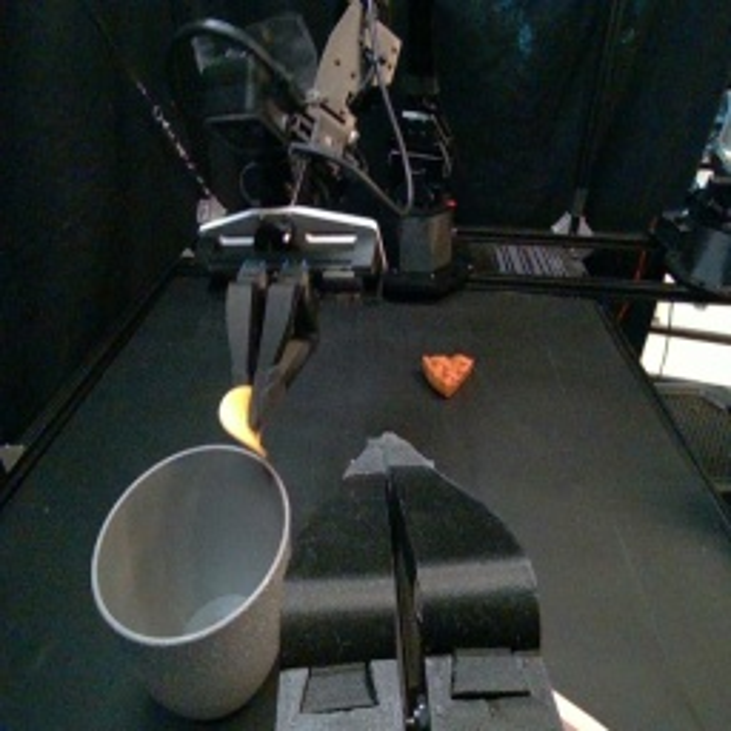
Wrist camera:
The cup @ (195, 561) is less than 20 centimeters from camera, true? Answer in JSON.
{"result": false}
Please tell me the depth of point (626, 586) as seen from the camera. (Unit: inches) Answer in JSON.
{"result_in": 15.6}
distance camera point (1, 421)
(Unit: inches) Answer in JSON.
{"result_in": 21.4}
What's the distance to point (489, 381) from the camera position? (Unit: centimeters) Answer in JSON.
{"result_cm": 61.2}
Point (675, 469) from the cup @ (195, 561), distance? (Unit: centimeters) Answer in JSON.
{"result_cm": 50.0}
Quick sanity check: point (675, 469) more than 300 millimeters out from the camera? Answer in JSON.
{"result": true}
